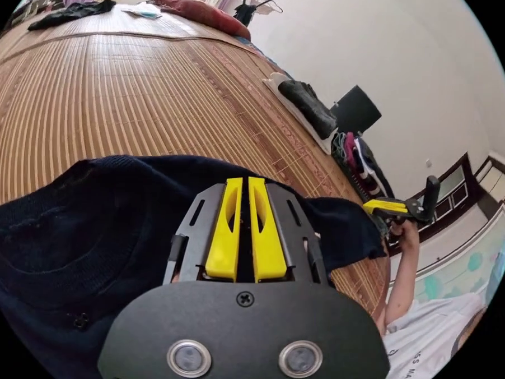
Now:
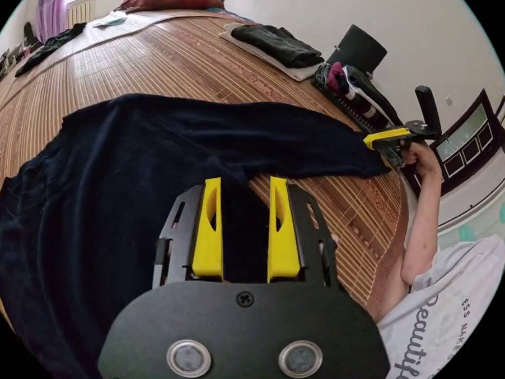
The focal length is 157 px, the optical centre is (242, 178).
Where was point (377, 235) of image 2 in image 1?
[372, 297]
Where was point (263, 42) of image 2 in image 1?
[309, 109]
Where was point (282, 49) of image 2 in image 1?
[322, 120]
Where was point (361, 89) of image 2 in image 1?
[373, 170]
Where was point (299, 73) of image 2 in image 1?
[327, 145]
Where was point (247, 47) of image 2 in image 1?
[289, 106]
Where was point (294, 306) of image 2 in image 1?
on the gripper
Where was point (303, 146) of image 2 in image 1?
[339, 233]
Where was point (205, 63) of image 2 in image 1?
[261, 118]
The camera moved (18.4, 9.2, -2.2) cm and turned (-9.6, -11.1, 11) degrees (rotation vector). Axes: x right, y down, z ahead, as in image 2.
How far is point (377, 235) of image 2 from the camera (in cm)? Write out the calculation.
Match in image 1: (372, 297)
Lens distortion: too large to triangulate
Estimated depth ≈ 27.4 cm
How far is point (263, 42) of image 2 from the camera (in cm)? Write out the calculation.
Match in image 1: (309, 109)
Lens distortion: too large to triangulate
Estimated depth ≈ 40.2 cm
